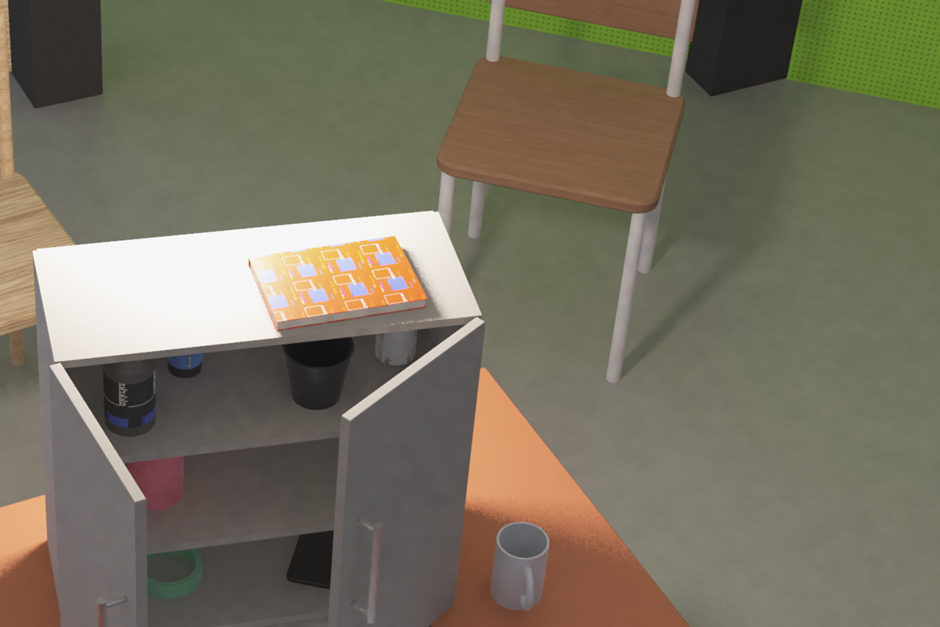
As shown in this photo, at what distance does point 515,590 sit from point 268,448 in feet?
1.265

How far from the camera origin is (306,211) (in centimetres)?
501.2

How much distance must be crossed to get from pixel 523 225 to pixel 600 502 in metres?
0.880

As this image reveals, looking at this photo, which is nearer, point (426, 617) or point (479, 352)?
point (479, 352)

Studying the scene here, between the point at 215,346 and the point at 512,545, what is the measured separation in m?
0.614

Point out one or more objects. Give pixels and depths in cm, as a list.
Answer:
- cup (318, 371): 282.3 cm
- book (336, 283): 279.7 cm

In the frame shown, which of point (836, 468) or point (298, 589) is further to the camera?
point (836, 468)

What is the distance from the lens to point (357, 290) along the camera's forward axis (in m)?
2.789

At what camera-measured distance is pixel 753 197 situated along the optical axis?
17.038 ft

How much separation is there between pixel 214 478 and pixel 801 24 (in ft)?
9.444

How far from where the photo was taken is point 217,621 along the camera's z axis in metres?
3.031

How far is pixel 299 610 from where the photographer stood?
10.033 ft

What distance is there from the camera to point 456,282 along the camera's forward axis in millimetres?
2841

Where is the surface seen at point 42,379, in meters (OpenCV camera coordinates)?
(-0.541, 0.083, 2.882)

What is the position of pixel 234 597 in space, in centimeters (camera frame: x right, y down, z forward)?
(-31.7, 38.3, 306.6)

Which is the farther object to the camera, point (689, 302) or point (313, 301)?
point (689, 302)

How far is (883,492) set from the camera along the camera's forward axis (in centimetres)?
446.1

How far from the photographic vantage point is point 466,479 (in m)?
2.950
